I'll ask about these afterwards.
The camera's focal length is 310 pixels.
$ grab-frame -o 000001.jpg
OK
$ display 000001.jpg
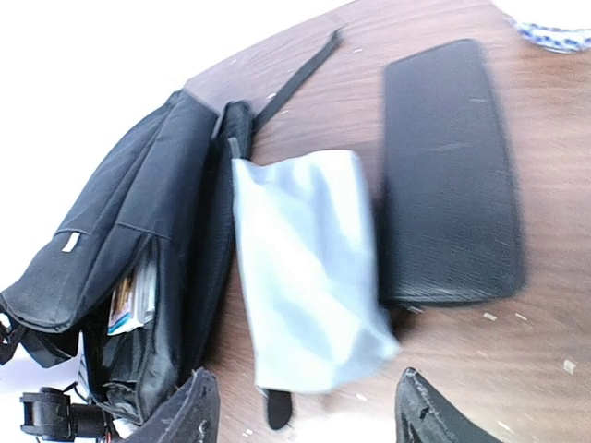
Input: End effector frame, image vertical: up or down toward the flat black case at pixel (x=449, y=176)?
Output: Go up to aim at the flat black case at pixel (x=449, y=176).
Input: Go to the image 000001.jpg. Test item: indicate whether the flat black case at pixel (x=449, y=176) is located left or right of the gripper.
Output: Right, I think.
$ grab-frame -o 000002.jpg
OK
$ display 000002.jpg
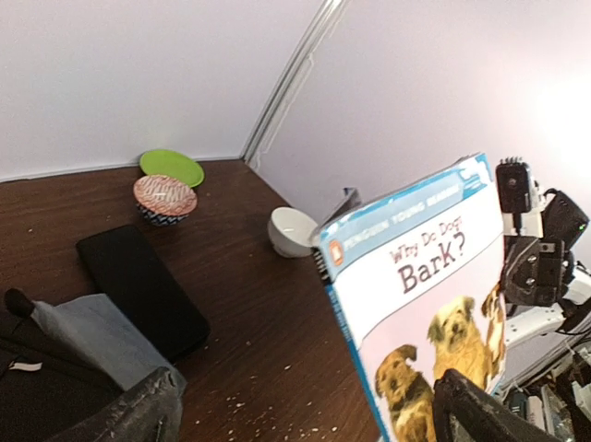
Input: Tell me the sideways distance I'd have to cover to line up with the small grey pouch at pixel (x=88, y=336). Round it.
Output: My estimate is 0.21 meters left.
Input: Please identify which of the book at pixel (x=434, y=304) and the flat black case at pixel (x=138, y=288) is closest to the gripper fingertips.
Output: Go with the book.
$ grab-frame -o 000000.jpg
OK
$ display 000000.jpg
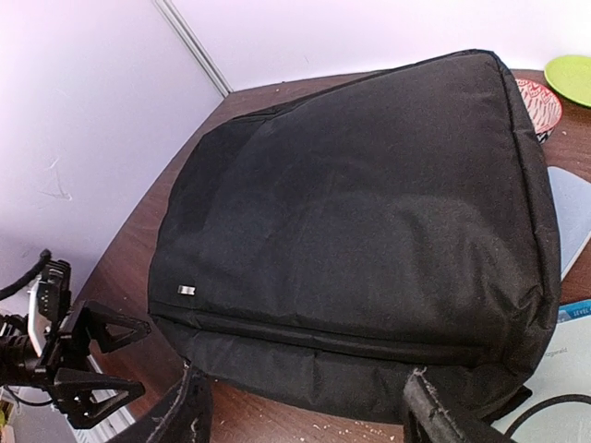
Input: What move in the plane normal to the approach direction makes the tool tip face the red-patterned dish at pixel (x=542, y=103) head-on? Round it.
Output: You'd go 0.29 meters right and 0.10 meters up.
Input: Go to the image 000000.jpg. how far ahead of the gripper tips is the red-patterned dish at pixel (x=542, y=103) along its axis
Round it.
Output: 0.26 meters or so.
